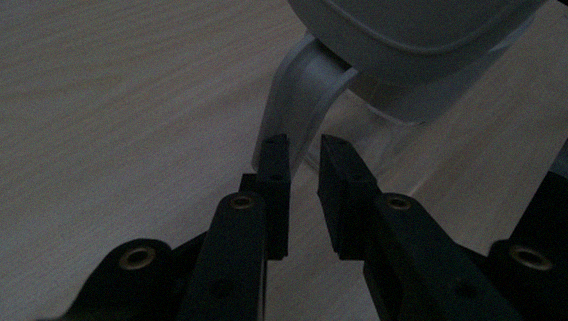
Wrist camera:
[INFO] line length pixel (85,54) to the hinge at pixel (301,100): 17 cm
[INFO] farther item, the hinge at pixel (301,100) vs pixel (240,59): pixel (240,59)
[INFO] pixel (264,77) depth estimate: 21 cm
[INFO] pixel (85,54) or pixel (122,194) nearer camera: pixel (122,194)
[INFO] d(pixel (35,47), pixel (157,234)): 16 cm
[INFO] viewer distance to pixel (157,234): 14 cm
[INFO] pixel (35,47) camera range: 19 cm
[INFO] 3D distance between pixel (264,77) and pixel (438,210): 15 cm
